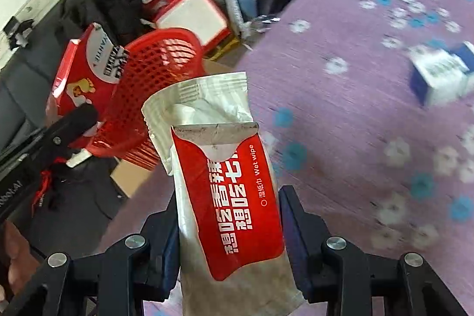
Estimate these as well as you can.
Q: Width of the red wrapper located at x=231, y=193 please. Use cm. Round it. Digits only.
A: 3
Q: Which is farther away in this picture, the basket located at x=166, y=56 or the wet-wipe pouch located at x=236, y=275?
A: basket
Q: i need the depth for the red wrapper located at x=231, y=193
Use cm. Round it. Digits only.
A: 10
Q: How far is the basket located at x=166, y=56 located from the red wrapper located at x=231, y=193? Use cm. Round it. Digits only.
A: 35
